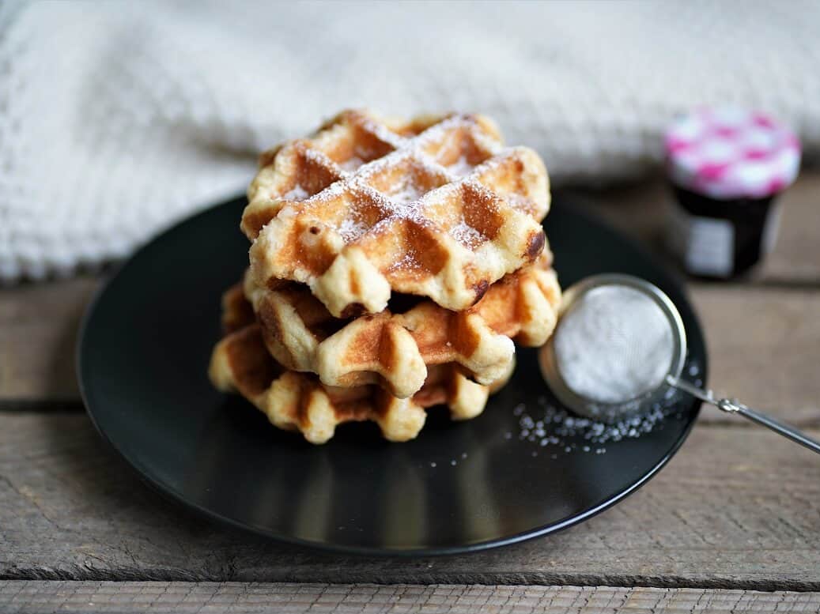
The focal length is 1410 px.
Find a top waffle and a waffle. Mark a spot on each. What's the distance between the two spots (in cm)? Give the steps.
Top waffle: at (396, 210), depth: about 42.1 cm
Waffle: at (407, 333), depth: about 41.3 cm
Offset in the image plane: about 3.7 cm
Depth offset = 42.1 - 41.3 = 0.8 cm
Total distance = sqrt(offset in the image plane^2 + depth offset^2) = sqrt(3.7^2 + 0.8^2) = 3.8 cm
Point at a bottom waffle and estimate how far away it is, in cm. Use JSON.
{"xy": [331, 402], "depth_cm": 43.5}
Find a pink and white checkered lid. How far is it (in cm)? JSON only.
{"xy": [731, 153], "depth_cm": 52.3}
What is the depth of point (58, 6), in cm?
54.2
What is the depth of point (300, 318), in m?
0.420
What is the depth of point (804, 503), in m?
0.438
